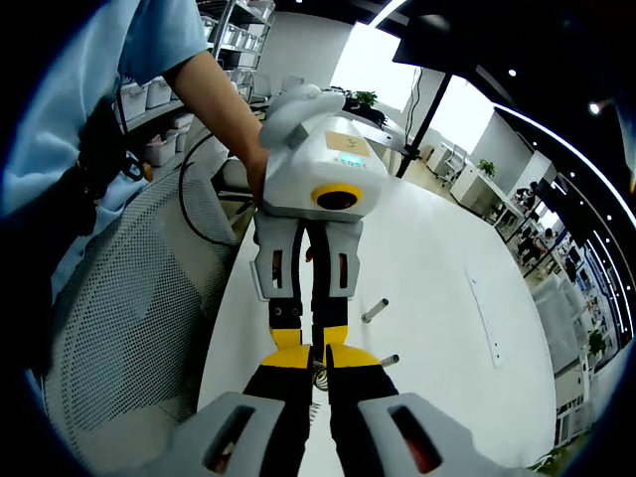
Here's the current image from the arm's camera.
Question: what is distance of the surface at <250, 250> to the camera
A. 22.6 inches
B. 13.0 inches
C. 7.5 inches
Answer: B

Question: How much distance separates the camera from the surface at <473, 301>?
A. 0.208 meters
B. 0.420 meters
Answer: B

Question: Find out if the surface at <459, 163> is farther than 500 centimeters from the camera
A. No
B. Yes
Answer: A

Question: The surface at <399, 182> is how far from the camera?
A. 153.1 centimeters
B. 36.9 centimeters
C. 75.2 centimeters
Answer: C

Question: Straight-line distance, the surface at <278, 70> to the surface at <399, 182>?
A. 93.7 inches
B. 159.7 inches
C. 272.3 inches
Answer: B

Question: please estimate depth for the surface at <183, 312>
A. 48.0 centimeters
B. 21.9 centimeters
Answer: B

